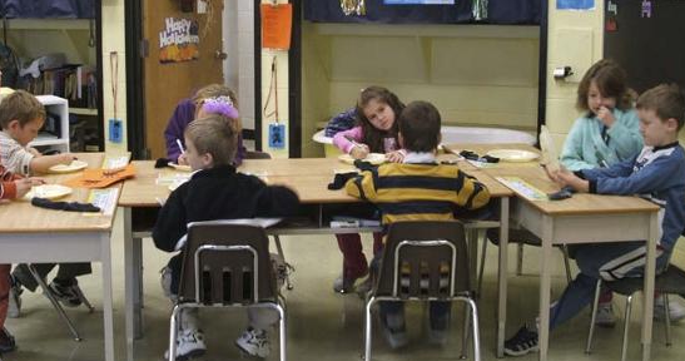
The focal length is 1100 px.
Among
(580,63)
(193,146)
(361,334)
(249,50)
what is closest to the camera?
(193,146)

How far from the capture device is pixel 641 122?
409 centimetres

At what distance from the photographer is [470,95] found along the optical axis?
7.29 metres

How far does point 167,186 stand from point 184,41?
3.57 metres

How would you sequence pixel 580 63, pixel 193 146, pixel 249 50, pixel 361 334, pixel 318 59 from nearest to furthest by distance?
pixel 193 146
pixel 361 334
pixel 580 63
pixel 318 59
pixel 249 50

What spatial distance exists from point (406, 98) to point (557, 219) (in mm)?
3642

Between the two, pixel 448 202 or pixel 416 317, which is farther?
pixel 416 317

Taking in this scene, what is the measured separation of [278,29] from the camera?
22.1 ft

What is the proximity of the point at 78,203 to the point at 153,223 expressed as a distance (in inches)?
15.0

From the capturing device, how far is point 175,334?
12.5 feet

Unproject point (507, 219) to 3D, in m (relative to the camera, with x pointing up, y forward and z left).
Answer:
(-0.15, 4.17, -0.63)

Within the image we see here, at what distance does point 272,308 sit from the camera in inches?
156

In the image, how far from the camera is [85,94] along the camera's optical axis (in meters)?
7.70

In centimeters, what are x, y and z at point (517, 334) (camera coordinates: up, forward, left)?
(-61, 438, -70)

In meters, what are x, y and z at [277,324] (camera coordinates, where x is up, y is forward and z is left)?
(-0.56, 4.30, 0.26)

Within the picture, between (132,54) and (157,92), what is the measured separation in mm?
314

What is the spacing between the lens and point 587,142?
464 cm

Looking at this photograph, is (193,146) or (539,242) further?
(539,242)

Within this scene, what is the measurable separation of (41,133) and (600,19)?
322cm

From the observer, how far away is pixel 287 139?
22.7 ft

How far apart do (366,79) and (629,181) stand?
3.62 m

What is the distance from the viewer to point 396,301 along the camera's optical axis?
4189mm

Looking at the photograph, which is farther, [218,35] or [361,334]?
[218,35]
